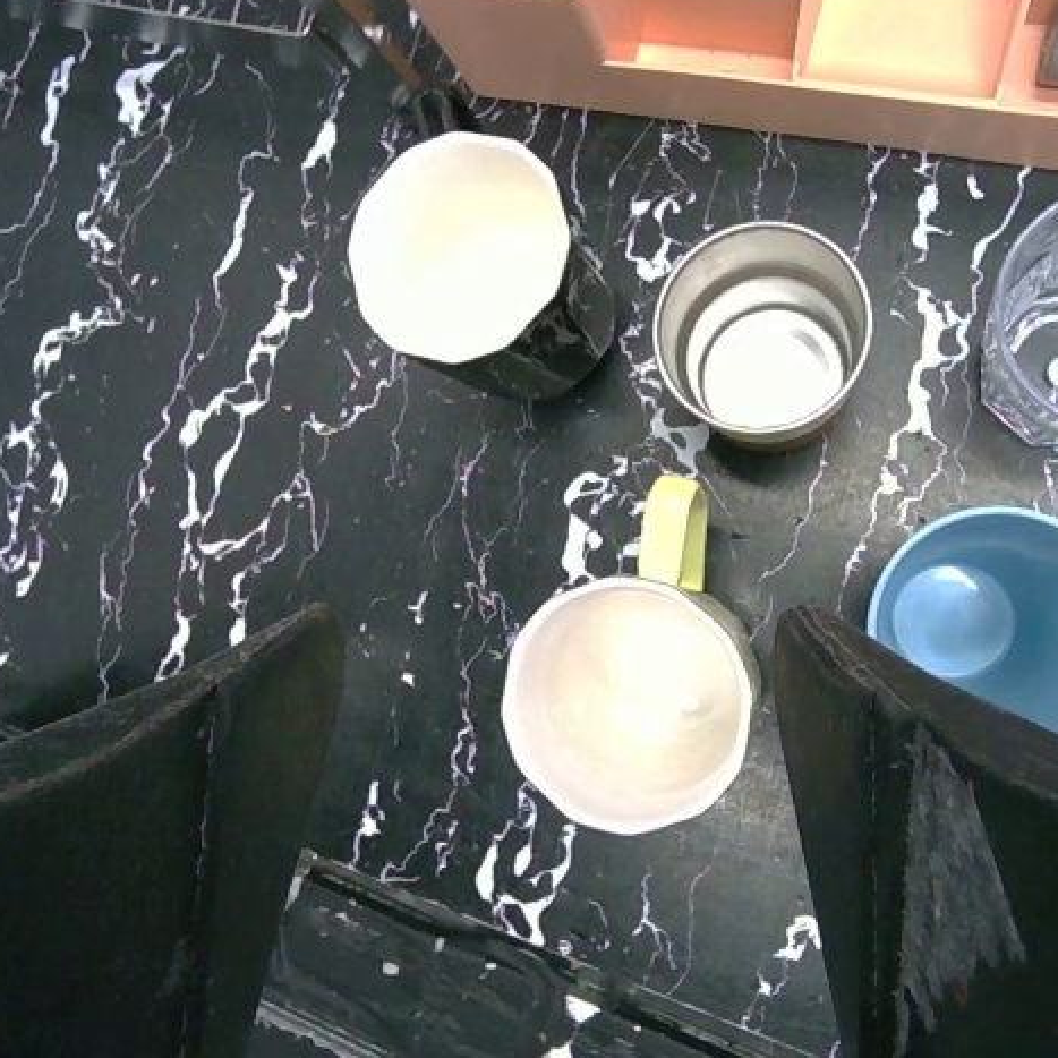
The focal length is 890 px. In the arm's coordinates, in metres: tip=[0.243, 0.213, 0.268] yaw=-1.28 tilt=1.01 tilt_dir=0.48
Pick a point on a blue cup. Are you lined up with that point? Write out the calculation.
Blue cup: at (1000, 599)
Going straight down, the gripper lands at: (696, 616)
Error right in the image: about 0.107 m
Error up in the image: about 0.006 m
Image right, in the arm's axes = (cos(yaw), sin(yaw)) = (cos(-1.28), sin(-1.28)) = (0.287, -0.958)
Image up, in the arm's axes = (-sin(yaw), cos(yaw)) = (0.958, 0.287)
Move = error right * image right + error up * image up = 0.107 * (0.287, -0.958) + 0.006 * (0.958, 0.287) = (0.036, -0.101) m
Target = tip + move = (0.243, 0.213) + (0.036, -0.101) = (0.279, 0.112) m
Length of the move = sqrt(0.036^2 + (-0.101)^2) = 0.107 m
Lined up (within 0.02 m)? 0.107 >= 0.02, so no
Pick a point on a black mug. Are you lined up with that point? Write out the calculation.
Black mug: at (476, 282)
Going straight down, the gripper lands at: (696, 616)
Error right in the image: about -0.076 m
Error up in the image: about 0.118 m
Image right, in the arm's axes = (cos(yaw), sin(yaw)) = (cos(-1.28), sin(-1.28)) = (0.287, -0.958)
Image up, in the arm's axes = (-sin(yaw), cos(yaw)) = (0.958, 0.287)
Move = error right * image right + error up * image up = -0.076 * (0.287, -0.958) + 0.118 * (0.958, 0.287) = (0.091, 0.107) m
Target = tip + move = (0.243, 0.213) + (0.091, 0.107) = (0.334, 0.320) m
Length of the move = sqrt(0.091^2 + 0.107^2) = 0.140 m
Lined up (within 0.02 m)? 0.140 >= 0.02, so no
